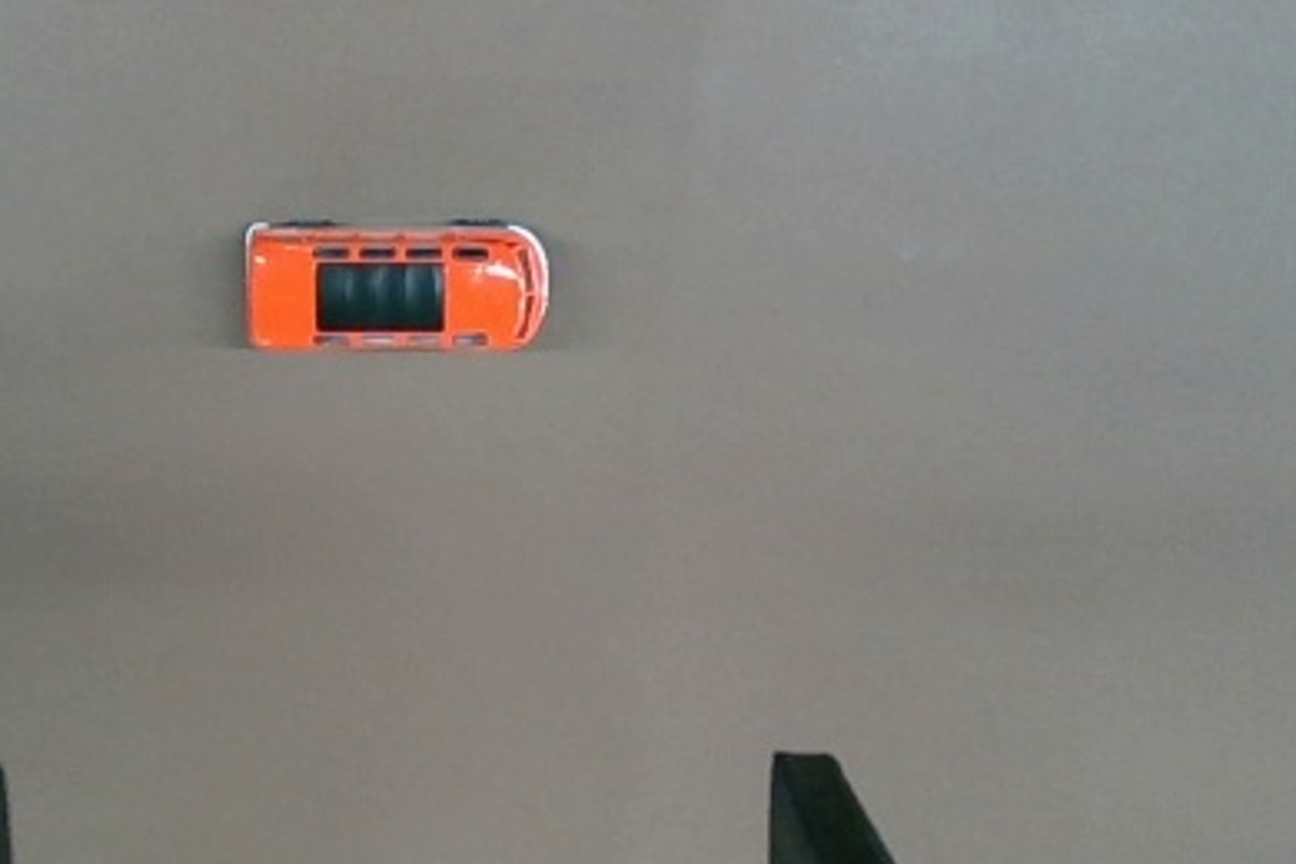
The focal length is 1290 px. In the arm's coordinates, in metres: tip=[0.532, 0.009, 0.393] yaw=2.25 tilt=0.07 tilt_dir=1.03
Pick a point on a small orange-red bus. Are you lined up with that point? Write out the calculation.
Small orange-red bus: at (393, 294)
Where the gripper would land: (431, 318)
Offset right in the image ≈ -0.015 m
Offset up in the image ≈ 0.011 m
Image right, in the arm's axes = (cos(yaw), sin(yaw)) = (cos(2.25), sin(2.25)) = (-0.628, 0.778)
Image up, in the arm's axes = (-sin(yaw), cos(yaw)) = (-0.778, -0.628)
Move = offset right * image right + offset up * image up = -0.015 * (-0.628, 0.778) + 0.011 * (-0.778, -0.628) = (0.001, -0.019) m
Goal = tip + move = (0.532, 0.009) + (0.001, -0.019) = (0.533, -0.010) m
Distance to move = sqrt(0.001^2 + (-0.019)^2) = 0.019 m
Lined up (within 0.02 m)? 0.019 < 0.02, so yes
